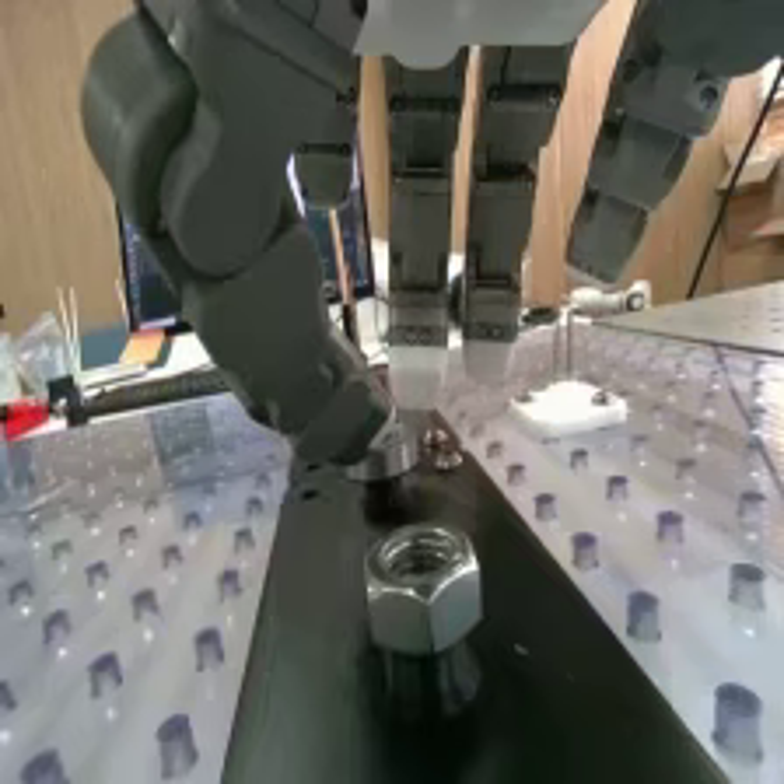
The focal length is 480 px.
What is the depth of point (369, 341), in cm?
107.4
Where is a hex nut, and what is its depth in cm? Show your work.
Position in the image: (421, 582)
Opposite edges: (370, 595), (478, 586)
Size in pixels = sqrt((478 - 370)^2 + (595 - 586)^2) = 108 px
Physical size ≈ 1.8 cm
Depth = focal length * physical size / size in pixels = 480 * 1.8 / 108 = 8.0 cm
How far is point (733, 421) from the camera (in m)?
0.180
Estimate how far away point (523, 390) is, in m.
0.268
